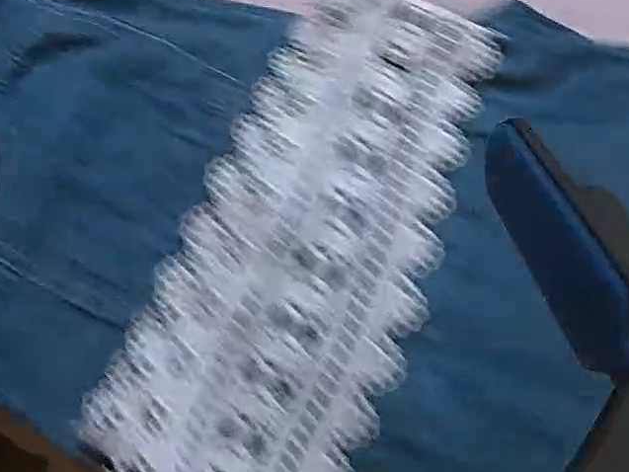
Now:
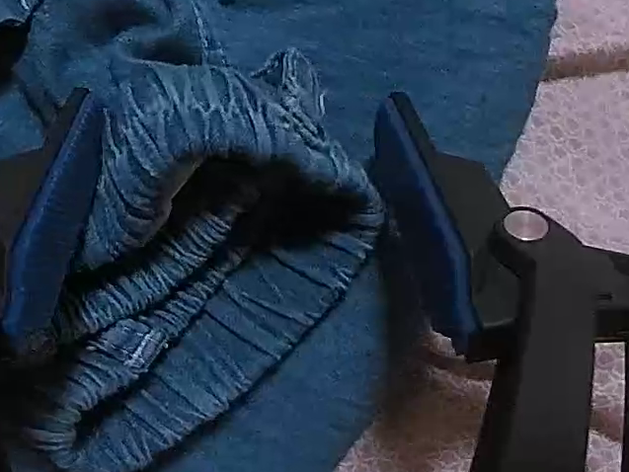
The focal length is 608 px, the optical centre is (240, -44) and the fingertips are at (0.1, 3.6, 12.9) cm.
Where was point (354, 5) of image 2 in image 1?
[603, 136]
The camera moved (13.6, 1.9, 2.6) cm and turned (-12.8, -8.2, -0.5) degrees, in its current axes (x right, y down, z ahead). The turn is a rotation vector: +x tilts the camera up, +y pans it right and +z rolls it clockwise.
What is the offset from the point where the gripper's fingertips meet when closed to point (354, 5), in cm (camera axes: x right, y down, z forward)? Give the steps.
Same point in image 1: (603, 136)
Lens distortion: too large to triangulate
Estimated depth ≈ 14.8 cm
Right of the camera = (x - centre x) × depth / focal length = (354 - 240) × 14.8 / 608 = 2.8 cm
Down from the camera = (y - centre y) × depth / focal length = (5 - (-44)) × 14.8 / 608 = 1.2 cm
Offset = (right, down, depth) - fingertips = (2.8, 1.2, 14.8) - (0.1, 3.6, 12.9) = (2.7, -2.4, 1.9) cm
Between the fingers? no
